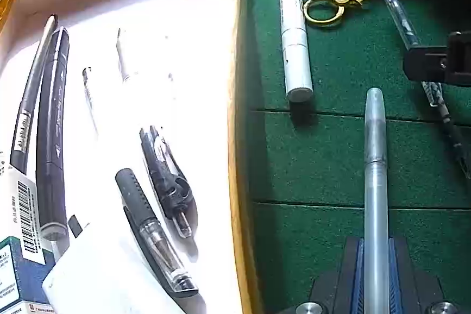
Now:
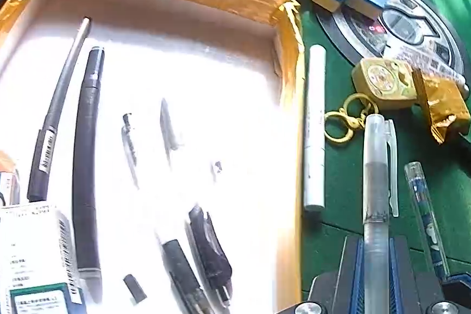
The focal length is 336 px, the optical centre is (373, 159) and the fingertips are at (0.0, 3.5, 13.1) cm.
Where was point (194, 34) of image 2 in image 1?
out of view
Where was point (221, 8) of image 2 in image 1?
out of view
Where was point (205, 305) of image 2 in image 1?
[159, 238]
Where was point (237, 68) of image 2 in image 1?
out of view
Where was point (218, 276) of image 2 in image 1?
[171, 200]
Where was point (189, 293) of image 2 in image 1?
[141, 226]
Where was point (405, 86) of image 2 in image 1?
out of view
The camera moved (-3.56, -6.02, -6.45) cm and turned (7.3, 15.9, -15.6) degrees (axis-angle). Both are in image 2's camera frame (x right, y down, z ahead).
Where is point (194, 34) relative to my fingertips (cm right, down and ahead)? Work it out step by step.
In image 1: out of view, so can't triangulate
Depth by eye ~ 21.6 cm
Right of the camera ~ -13.6 cm
Down from the camera ~ -9.5 cm
From the fingertips = (right, down, depth) - fingertips = (-13.6, -9.5, 21.6) - (0.0, 3.5, 13.1) = (-13.6, -13.0, 8.5) cm
Between the fingers? no
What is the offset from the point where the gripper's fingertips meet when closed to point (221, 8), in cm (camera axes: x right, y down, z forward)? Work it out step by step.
In image 1: out of view, so can't triangulate
Depth by eye ~ 22.3 cm
Right of the camera ~ -11.8 cm
Down from the camera ~ -11.8 cm
From the fingertips = (right, down, depth) - fingertips = (-11.8, -11.8, 22.3) - (0.0, 3.5, 13.1) = (-11.8, -15.3, 9.2) cm
Between the fingers? no
